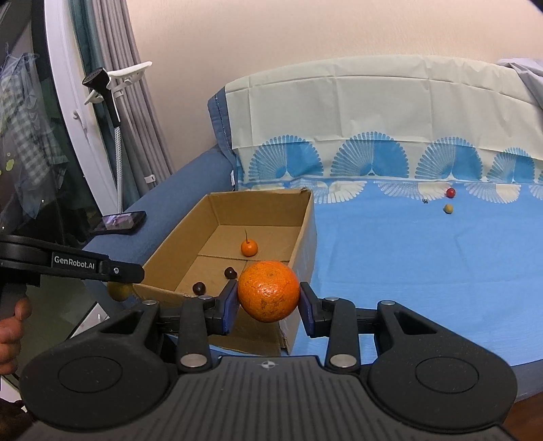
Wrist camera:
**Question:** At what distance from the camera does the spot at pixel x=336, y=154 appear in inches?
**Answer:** 31.5

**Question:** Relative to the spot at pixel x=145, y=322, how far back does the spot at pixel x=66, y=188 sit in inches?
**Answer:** 52.5

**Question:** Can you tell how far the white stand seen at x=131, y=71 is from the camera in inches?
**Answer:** 27.1

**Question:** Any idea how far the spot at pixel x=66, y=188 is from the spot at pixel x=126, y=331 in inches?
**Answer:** 78.2

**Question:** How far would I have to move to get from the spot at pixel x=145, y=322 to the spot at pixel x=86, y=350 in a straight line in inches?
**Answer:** 1.0

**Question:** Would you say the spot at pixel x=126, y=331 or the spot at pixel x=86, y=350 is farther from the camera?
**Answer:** spot at pixel x=126, y=331

